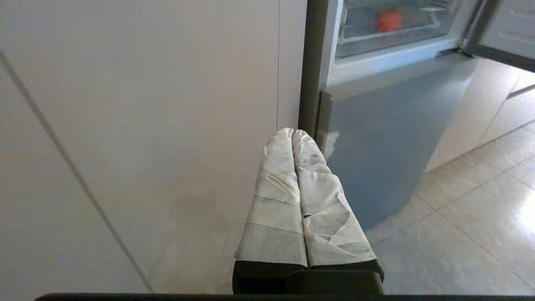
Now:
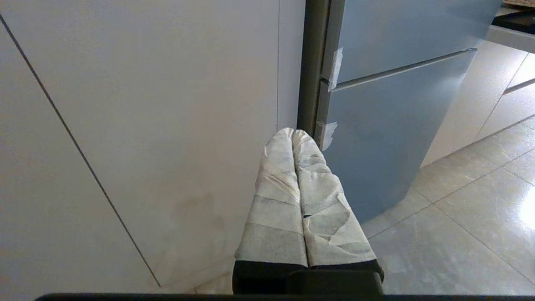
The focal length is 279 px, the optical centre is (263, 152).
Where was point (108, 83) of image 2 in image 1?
[99, 95]
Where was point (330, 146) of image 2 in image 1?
[332, 155]
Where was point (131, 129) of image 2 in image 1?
[125, 142]
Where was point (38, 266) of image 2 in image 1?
[26, 285]
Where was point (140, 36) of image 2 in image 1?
[133, 45]
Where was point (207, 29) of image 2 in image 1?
[205, 37]
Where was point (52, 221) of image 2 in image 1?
[40, 238]
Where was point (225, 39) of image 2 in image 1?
[223, 47]
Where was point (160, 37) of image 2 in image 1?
[155, 46]
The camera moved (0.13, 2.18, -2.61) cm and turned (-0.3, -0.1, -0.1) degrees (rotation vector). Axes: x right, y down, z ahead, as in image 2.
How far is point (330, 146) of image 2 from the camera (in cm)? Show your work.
Same point in image 1: (332, 155)
Lens distortion: small
Without the rotation = (332, 155) rotated by (0.3, 0.1, 0.1) degrees = (333, 154)
Shift in y = 154 - 146 = 8 px, too small to triangulate
Depth by eye ≈ 81.4 cm
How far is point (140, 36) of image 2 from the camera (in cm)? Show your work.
Same point in image 1: (133, 45)
Lens distortion: small
Without the rotation = (133, 45) rotated by (0.3, 0.1, 0.1) degrees = (134, 43)
Shift in y = 43 - 36 = 7 px, too small to triangulate
Depth by eye ≈ 46.6 cm
